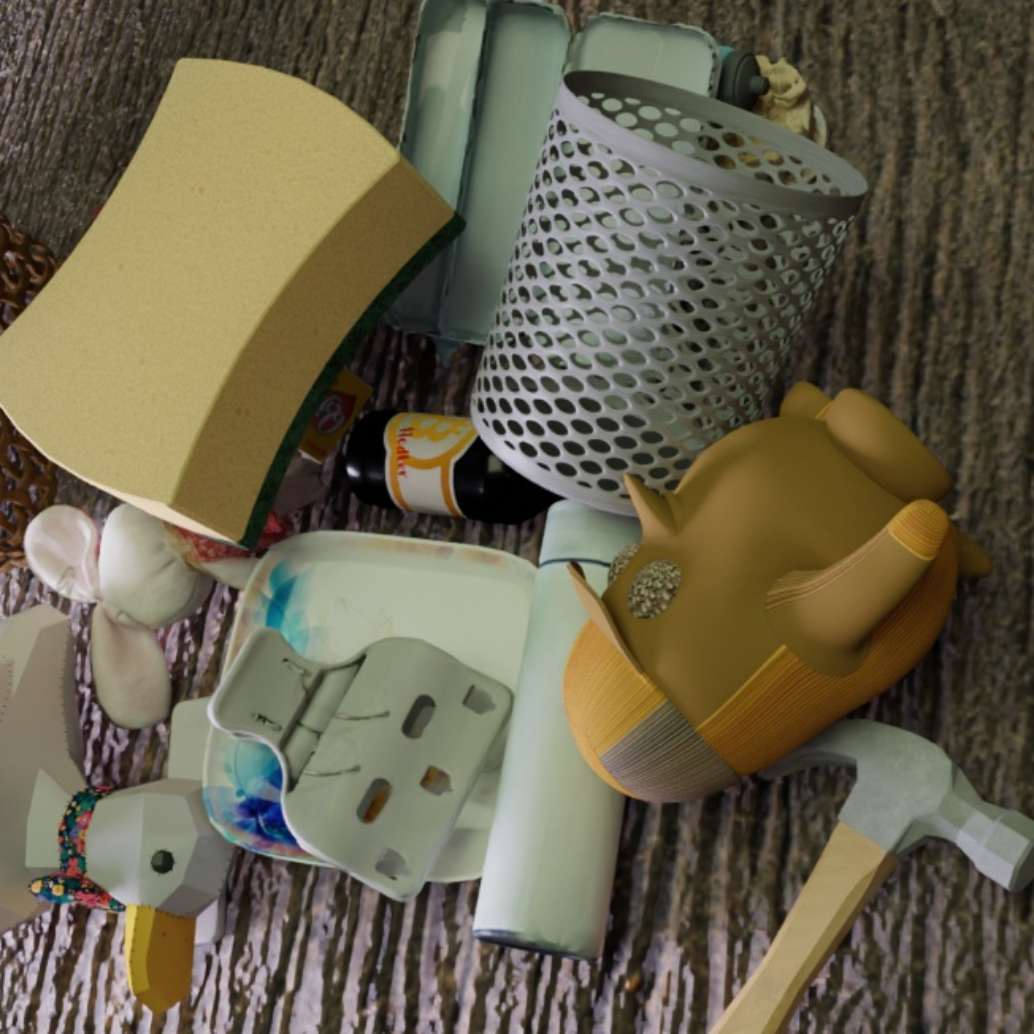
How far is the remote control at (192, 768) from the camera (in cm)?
86.6
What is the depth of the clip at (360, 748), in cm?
76.9
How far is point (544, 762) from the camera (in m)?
0.717
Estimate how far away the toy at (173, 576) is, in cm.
91.0
